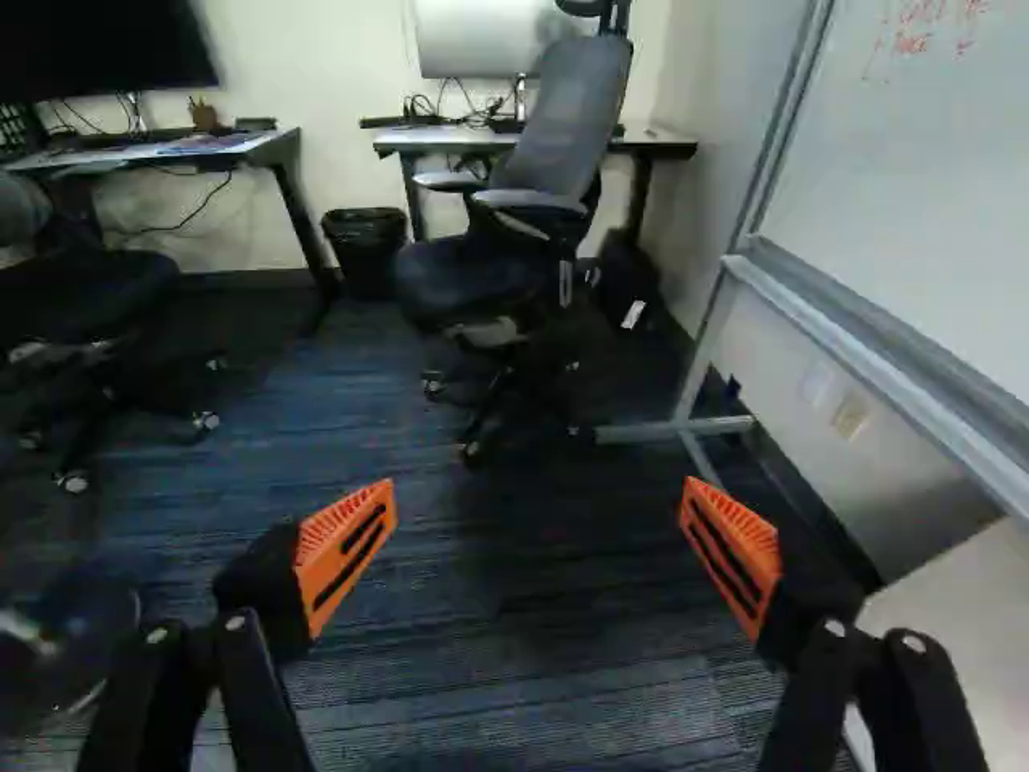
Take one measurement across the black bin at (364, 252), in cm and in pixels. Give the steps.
True span ≈ 43.1 cm
Edge pixels: (364, 208), (364, 298)
Span in the image = 298 − 208 = 90 px
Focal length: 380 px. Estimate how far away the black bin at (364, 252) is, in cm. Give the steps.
Depth = focal length × true span ÷ span in the image = 380 × 43.1 ÷ 90 = 182.0 cm
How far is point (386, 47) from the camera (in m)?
1.536
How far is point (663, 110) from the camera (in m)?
1.792
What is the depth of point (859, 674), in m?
0.100
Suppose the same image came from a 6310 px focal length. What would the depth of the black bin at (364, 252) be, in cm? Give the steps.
Depth = focal length × true span ÷ span in the image = 6310 × 43.1 ÷ 90 = 3021.8 cm
